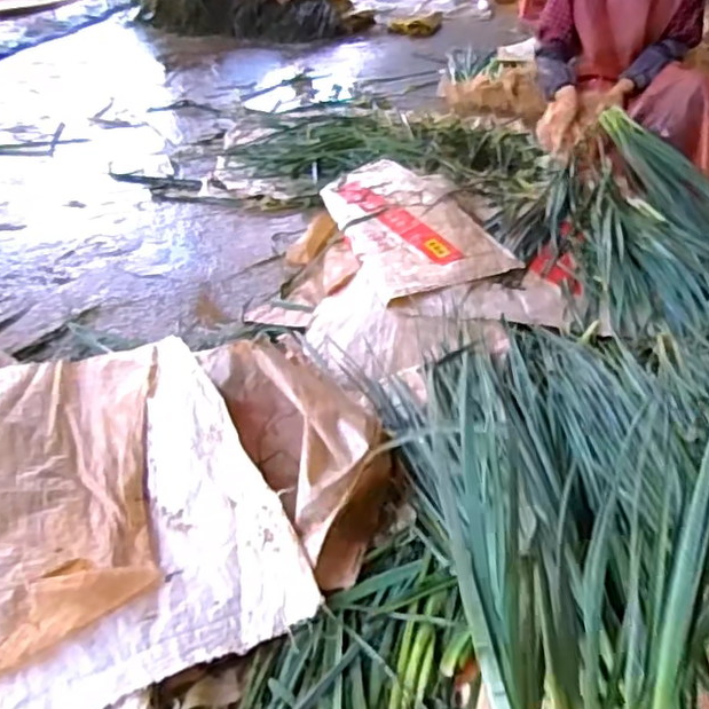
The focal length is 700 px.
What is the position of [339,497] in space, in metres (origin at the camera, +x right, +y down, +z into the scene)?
(-0.016, 0.179, 0.938)

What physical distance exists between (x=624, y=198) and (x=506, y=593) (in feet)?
4.53

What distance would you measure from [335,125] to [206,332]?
113.0 centimetres

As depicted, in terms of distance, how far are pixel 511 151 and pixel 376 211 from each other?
77.4 centimetres

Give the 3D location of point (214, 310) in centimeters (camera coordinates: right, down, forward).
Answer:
(-29.5, -9.9, 154.4)

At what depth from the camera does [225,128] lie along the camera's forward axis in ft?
8.01

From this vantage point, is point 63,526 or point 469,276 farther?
point 469,276

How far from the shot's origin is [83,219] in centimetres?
191.1

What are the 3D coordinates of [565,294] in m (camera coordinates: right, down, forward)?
(0.441, -0.125, 1.427)

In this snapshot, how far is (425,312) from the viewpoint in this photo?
1.26 metres

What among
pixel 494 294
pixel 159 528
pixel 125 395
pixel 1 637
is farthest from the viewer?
pixel 494 294

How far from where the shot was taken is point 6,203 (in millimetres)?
1985

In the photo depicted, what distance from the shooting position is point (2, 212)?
1946 mm

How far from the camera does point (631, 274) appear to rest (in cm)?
141.5

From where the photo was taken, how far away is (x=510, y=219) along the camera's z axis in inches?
64.00

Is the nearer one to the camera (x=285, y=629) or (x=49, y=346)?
(x=285, y=629)

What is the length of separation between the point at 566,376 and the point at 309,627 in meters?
0.52

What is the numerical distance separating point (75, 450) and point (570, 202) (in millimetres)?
1223

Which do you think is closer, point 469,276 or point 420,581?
point 420,581

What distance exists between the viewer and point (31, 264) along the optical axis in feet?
5.67

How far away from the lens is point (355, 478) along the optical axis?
3.104ft

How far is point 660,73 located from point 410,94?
1199 mm

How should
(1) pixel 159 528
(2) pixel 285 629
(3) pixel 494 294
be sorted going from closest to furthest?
(2) pixel 285 629
(1) pixel 159 528
(3) pixel 494 294
